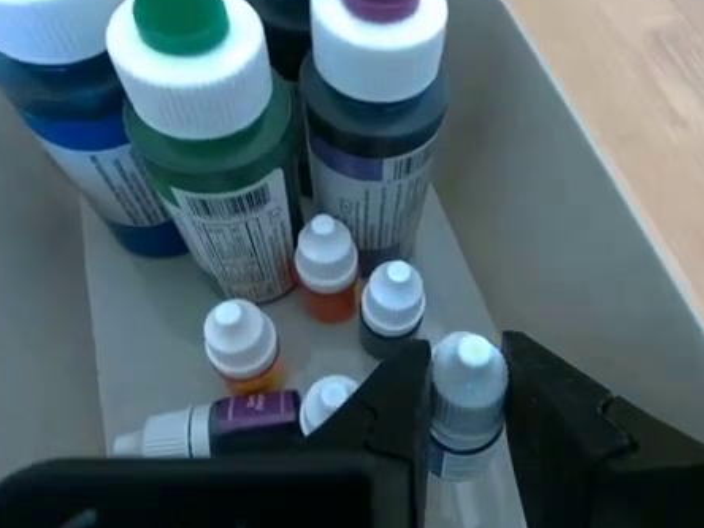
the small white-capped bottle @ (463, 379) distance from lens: 9.2 cm.
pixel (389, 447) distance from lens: 6.0 cm.
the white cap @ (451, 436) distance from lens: 9.8 cm.
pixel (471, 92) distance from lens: 14.8 cm.
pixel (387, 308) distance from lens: 13.2 cm.
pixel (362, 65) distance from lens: 9.9 cm.
